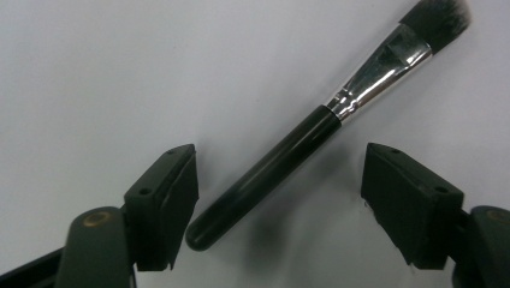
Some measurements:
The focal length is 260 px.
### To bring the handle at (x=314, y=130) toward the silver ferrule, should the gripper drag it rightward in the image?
Yes

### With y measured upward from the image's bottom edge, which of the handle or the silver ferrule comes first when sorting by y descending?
The silver ferrule

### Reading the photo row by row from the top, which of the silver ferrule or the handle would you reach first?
The silver ferrule

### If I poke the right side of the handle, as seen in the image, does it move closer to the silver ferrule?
No

